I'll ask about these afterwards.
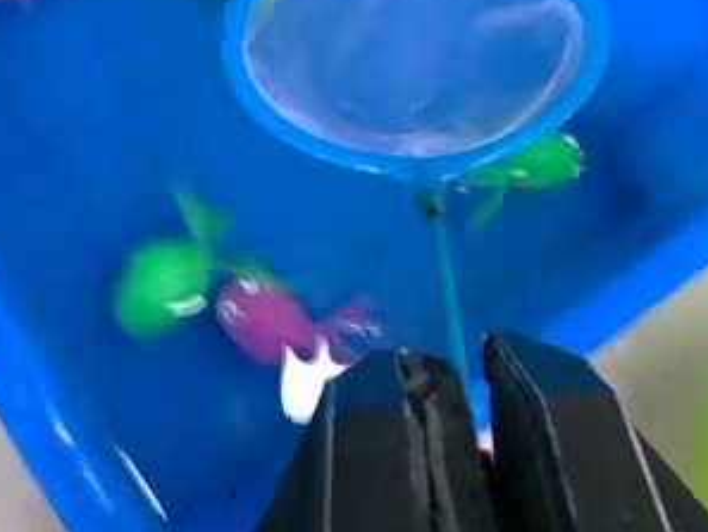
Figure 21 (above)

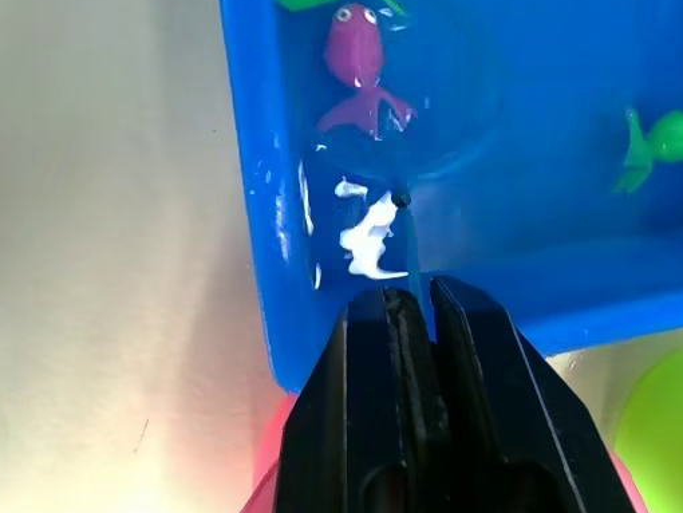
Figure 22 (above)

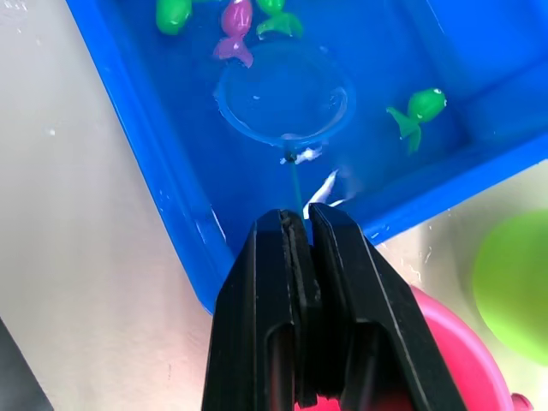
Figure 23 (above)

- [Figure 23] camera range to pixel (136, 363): 7.3 inches
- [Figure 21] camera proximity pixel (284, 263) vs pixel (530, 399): pixel (530, 399)
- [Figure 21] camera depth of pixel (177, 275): 8.3 inches
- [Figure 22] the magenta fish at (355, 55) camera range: 6.2 inches
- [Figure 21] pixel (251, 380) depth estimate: 8.6 inches
